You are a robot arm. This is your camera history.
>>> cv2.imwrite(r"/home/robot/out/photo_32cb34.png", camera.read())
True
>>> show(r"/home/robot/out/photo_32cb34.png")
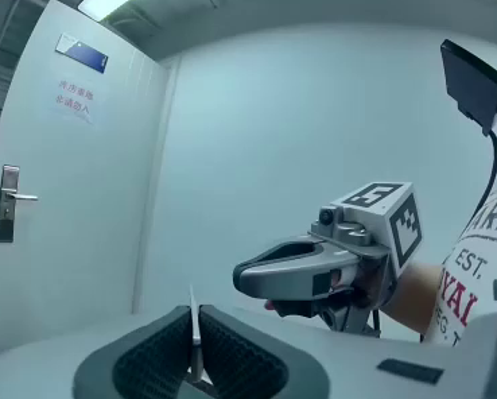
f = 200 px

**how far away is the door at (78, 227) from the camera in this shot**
800mm from the camera.

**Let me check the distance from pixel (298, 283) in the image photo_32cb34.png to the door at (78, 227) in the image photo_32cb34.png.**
I get 1102mm.

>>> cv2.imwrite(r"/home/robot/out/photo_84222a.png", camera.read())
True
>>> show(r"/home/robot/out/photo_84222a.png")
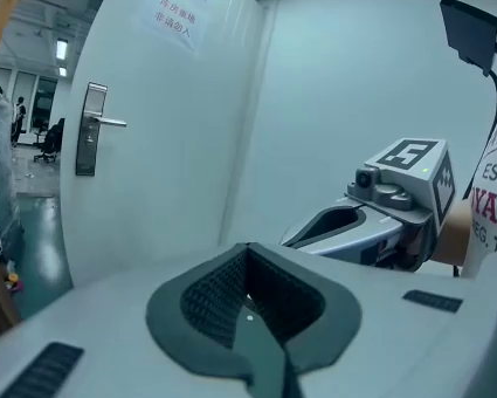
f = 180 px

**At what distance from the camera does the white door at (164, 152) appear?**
That's 741mm.

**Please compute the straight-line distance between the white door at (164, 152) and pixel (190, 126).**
About 189mm.

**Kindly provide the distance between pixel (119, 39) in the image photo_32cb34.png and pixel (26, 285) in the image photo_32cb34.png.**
It's about 1441mm.

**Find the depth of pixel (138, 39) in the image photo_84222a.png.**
443mm or so.

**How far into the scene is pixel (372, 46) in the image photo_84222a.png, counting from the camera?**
Maybe 568mm.

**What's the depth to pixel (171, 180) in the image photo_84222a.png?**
Roughly 823mm from the viewpoint.

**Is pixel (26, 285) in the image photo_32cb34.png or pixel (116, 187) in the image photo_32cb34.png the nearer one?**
Going with pixel (26, 285) in the image photo_32cb34.png.

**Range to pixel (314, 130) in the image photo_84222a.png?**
It's roughly 830mm from the lens.

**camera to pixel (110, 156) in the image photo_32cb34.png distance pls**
Looks like 935mm.

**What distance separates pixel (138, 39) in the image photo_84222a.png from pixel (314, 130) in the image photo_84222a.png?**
Estimated: 914mm.

